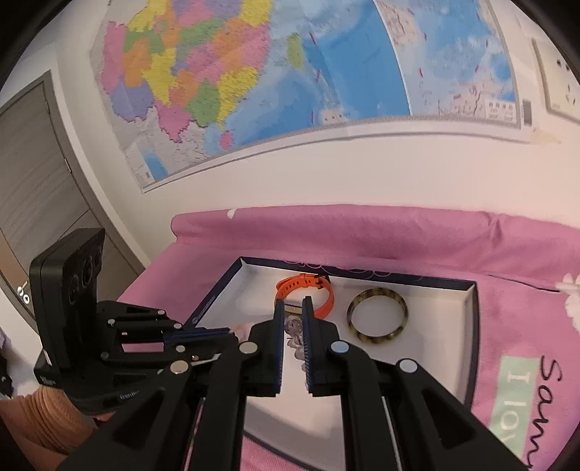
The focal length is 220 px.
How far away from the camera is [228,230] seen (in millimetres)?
441

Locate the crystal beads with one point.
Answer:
(294, 326)

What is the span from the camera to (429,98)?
0.153 meters

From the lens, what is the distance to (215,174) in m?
0.394

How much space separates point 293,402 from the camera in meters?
0.165

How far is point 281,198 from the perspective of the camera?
35.6cm

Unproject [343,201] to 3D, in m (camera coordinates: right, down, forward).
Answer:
(0.074, -0.069, 0.302)

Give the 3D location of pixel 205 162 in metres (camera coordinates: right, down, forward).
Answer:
(-0.166, -0.171, 0.382)

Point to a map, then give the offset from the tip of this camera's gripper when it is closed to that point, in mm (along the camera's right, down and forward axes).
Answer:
(253,72), offset (-50, -270, 90)

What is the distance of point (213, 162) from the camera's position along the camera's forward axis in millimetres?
374

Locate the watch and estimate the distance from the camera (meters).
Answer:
(307, 282), 0.262 meters

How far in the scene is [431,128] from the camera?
175 mm

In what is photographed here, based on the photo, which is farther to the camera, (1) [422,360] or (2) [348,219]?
(2) [348,219]

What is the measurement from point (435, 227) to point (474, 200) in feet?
0.210

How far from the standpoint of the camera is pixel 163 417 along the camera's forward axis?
0.040 meters

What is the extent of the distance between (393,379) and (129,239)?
1.579 m

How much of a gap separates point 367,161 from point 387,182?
36 millimetres

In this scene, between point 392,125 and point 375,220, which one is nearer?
point 392,125

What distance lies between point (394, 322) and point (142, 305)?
0.435m

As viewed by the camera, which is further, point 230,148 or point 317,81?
point 230,148
